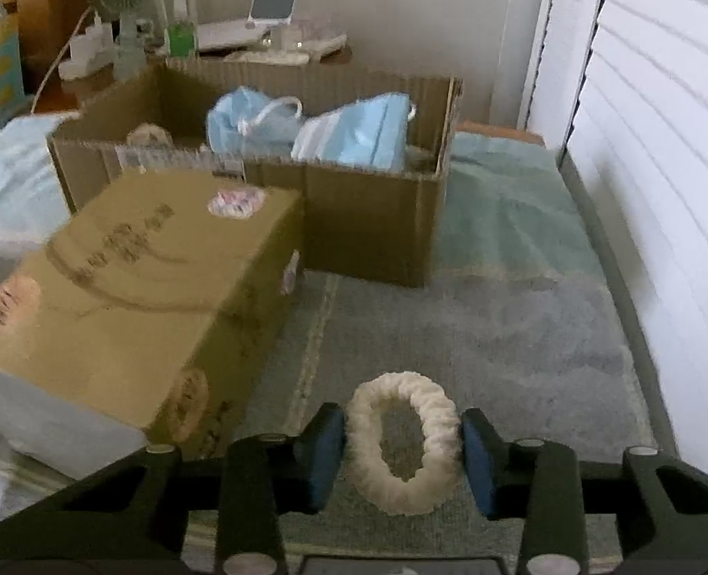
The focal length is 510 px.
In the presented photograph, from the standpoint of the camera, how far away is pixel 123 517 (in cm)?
6.4

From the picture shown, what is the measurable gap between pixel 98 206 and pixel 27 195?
20.1 cm

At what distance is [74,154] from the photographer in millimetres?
252

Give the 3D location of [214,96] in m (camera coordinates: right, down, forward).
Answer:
(-0.107, -0.142, 0.357)

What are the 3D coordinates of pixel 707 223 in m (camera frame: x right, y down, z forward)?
(0.162, -0.031, 0.196)

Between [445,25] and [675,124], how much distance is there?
0.73 metres

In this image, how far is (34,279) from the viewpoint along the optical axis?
0.17 m

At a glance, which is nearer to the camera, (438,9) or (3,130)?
(3,130)

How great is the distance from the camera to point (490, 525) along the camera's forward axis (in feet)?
0.53

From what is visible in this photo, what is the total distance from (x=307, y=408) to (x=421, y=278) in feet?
0.30

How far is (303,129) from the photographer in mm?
258

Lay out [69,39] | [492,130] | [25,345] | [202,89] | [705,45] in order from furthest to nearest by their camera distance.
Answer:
1. [69,39]
2. [492,130]
3. [202,89]
4. [705,45]
5. [25,345]

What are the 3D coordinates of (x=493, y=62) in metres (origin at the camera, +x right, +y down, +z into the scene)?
(0.255, -0.426, 0.879)

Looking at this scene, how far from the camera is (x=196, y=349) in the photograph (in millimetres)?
149

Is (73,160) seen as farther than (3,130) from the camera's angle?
No

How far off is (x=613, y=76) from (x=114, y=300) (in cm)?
36.3

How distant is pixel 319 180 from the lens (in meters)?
0.23

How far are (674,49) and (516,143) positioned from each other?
184 mm

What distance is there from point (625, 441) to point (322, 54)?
2.498 ft

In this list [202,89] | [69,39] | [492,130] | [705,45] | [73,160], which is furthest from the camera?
[69,39]

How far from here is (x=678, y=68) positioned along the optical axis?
0.23 meters

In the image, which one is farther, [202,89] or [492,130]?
[492,130]

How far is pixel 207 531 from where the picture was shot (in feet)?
0.52
